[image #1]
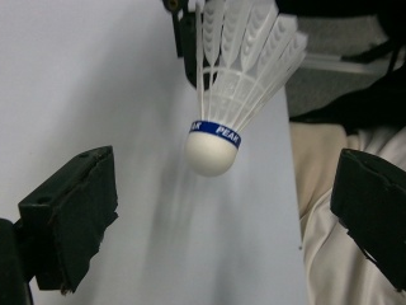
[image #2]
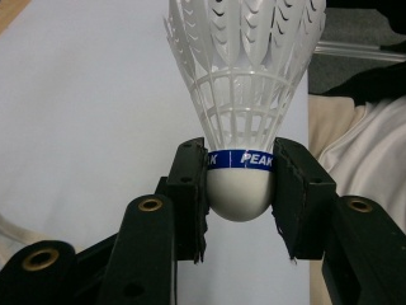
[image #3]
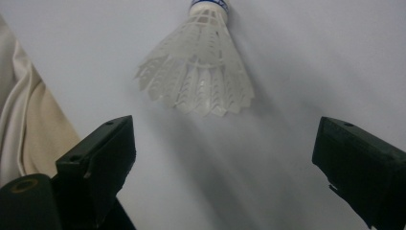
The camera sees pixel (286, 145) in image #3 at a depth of 5.4 in.
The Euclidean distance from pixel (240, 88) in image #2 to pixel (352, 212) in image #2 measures 1.9 in.
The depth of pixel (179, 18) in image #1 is 5.8 in.
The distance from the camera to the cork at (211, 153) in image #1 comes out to 4.8 in.
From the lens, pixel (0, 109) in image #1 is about 9.9 in away.
